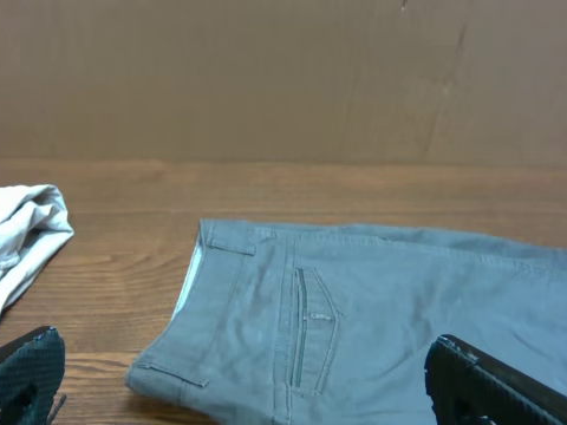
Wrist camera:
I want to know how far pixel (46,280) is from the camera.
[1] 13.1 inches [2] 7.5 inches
1
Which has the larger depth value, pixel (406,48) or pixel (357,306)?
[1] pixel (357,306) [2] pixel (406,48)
2
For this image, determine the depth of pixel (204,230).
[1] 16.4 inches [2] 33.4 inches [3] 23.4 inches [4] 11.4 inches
1
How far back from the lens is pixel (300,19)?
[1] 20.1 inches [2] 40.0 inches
1
